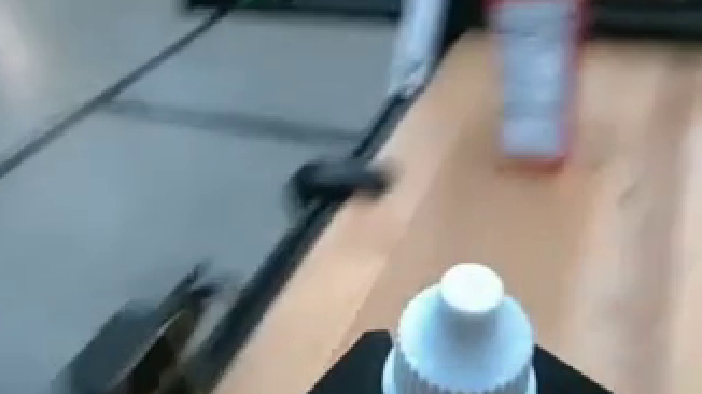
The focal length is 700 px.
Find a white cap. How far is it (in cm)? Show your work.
Location: (459, 386)
Edges: (384, 370), (530, 370)
Apparent span = 530 - 384 = 146 px
Actual span ≈ 1.7 cm
Distance = focal length × actual span / apparent span = 700 × 1.7 / 146 = 8.2 cm
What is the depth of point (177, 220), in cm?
183.4
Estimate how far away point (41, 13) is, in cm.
318.8
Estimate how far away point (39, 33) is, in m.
3.004
